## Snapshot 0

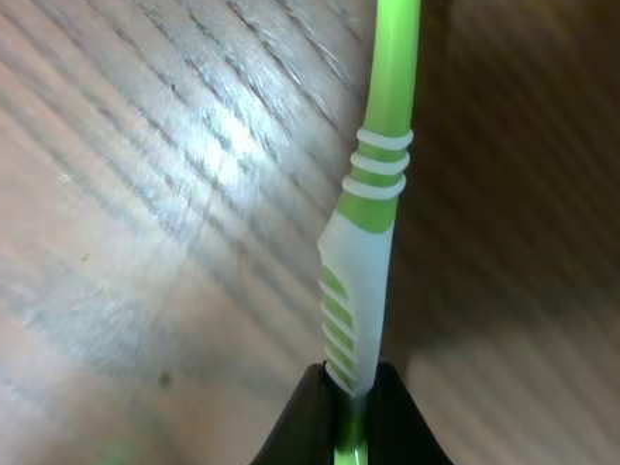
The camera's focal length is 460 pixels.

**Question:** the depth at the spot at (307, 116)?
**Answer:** Approximately 7.9 cm.

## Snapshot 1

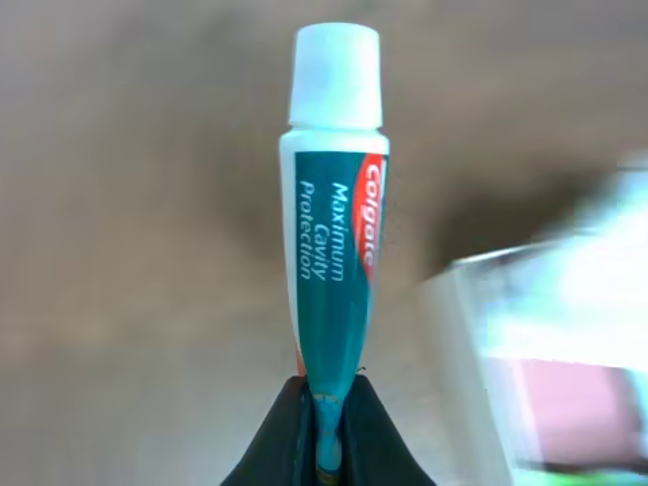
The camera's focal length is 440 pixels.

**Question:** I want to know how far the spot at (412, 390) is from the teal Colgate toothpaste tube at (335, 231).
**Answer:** Just about 28.3 cm.

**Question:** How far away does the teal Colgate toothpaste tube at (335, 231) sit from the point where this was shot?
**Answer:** Depth: 8.0 cm.

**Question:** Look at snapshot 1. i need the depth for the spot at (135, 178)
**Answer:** Roughly 36.3 cm.

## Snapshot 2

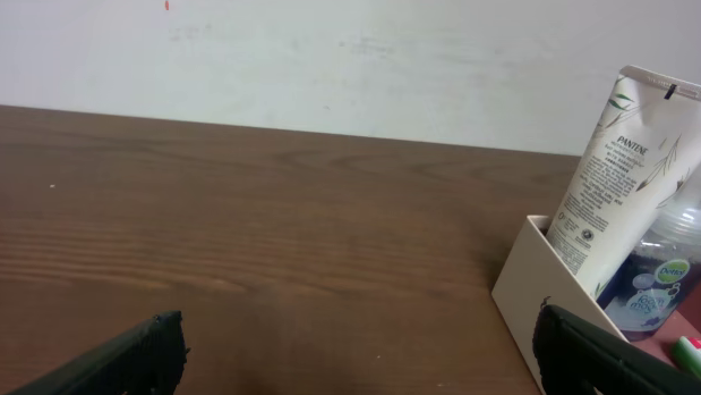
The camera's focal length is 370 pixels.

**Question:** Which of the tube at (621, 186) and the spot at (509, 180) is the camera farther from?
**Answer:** Farther: the spot at (509, 180)

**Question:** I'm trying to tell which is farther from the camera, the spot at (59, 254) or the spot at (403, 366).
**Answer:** The spot at (59, 254) is further away.

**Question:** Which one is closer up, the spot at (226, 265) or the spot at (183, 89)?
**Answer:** The spot at (226, 265) is the nearer one.

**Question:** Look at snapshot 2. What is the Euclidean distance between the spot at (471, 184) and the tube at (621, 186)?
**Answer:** About 29.5 cm, straight-line.

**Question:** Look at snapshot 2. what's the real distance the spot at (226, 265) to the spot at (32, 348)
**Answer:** Approximately 14.1 cm.

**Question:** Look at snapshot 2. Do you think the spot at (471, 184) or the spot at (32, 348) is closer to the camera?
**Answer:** Should be the spot at (32, 348).

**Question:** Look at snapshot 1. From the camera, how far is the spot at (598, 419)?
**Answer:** Roughly 33.3 cm from the viewpoint.

